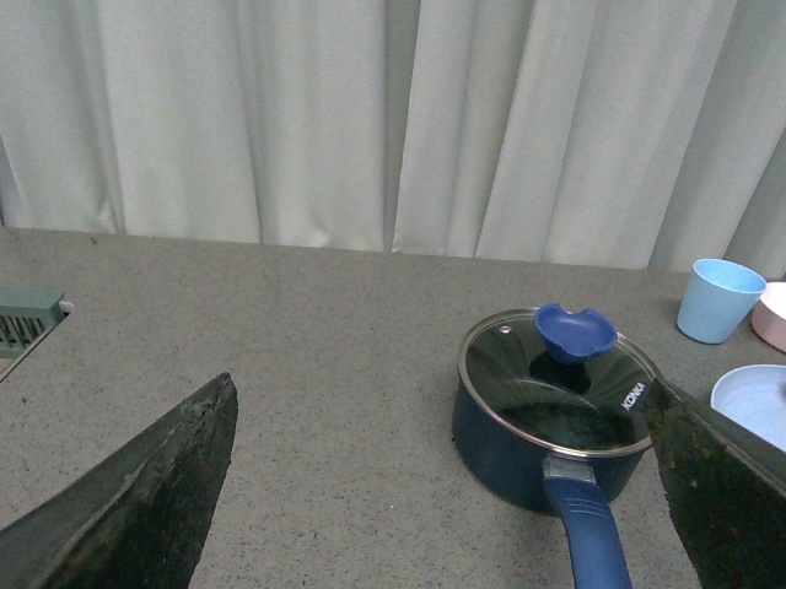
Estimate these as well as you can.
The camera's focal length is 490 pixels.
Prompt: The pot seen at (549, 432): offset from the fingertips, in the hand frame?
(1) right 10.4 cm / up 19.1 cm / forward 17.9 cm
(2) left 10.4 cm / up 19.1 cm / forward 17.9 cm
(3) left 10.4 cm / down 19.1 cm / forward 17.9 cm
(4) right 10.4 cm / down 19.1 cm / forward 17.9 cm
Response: (4)

